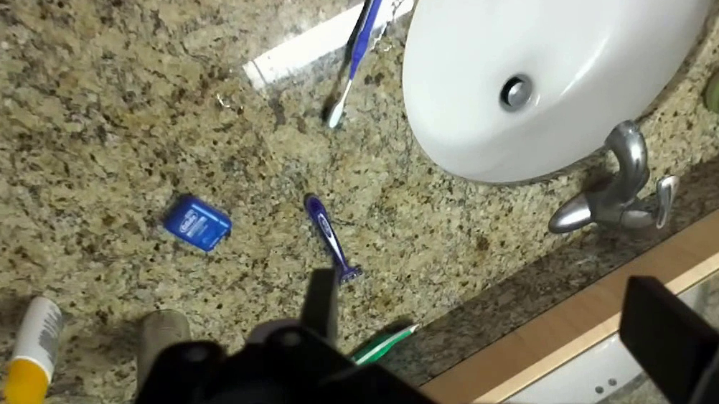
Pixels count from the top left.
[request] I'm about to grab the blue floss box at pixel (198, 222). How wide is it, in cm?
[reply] 5.5 centimetres, roughly.
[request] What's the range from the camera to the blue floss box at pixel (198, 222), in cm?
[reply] Somewhere near 49.9 centimetres.
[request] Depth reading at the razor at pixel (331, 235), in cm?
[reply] 57.2 centimetres or so.
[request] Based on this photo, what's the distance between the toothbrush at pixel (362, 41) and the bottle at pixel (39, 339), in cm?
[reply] Roughly 38.5 centimetres.
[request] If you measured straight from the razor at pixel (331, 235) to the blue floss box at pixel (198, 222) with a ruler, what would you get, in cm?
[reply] About 13.9 centimetres apart.
